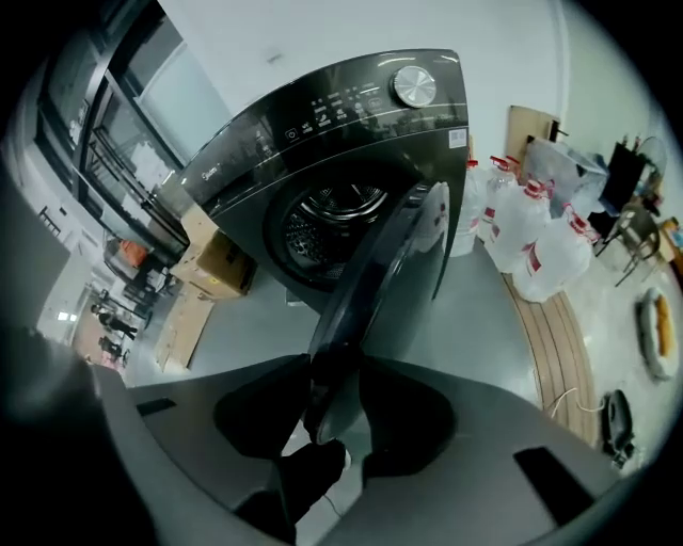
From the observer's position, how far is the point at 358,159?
23.8 centimetres

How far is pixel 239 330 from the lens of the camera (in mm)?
1028

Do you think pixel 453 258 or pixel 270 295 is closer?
pixel 453 258

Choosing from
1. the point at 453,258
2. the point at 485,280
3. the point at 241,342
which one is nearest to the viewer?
the point at 485,280

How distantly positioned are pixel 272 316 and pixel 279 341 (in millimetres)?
190

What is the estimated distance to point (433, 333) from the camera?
2.057ft

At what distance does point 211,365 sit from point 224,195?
1.267 meters

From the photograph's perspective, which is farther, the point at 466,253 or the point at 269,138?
the point at 466,253

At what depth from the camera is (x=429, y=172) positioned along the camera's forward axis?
24.7 cm

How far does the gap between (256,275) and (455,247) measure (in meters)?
1.419

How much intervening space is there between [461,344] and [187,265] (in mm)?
1685

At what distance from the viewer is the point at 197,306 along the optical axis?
1337 millimetres

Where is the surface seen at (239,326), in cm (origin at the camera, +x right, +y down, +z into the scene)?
(-71.5, 36.6, 104.3)

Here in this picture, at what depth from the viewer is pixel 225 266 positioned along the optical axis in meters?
1.051

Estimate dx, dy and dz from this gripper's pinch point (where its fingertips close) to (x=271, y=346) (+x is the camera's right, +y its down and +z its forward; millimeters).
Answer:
(-392, 365, 782)

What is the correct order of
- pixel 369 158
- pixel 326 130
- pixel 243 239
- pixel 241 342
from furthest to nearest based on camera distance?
pixel 241 342
pixel 243 239
pixel 369 158
pixel 326 130

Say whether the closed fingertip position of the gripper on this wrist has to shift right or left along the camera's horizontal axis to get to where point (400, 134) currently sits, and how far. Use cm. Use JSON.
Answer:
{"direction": "right", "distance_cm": 10.7}

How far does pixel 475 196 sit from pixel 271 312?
126.6 centimetres

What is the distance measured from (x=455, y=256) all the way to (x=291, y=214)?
0.854 metres

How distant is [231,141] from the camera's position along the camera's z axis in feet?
0.638

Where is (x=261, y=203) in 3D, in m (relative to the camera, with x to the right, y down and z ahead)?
(-0.161, -0.157, 0.307)

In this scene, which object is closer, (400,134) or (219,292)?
(400,134)

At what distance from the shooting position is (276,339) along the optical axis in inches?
35.53

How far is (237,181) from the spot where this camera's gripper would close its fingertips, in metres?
0.345

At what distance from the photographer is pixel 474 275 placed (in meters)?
0.691

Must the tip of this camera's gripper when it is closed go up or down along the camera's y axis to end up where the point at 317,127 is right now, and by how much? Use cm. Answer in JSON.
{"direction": "up", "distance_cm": 27.9}

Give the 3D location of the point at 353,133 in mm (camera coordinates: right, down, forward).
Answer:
(24, -221, 201)
